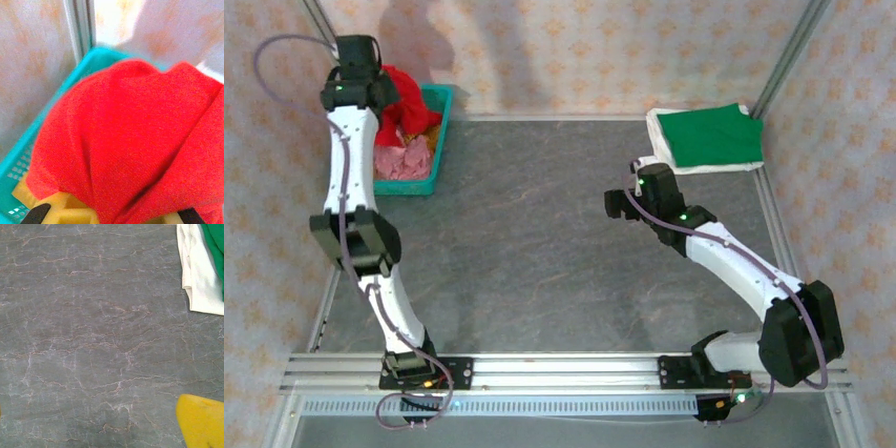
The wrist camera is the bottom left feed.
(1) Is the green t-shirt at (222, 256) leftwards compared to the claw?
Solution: No.
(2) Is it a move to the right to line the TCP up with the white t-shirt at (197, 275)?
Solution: Yes.
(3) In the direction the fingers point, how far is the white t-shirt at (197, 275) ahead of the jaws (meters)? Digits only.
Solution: 0.239
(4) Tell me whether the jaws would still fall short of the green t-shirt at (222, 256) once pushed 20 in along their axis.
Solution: No.
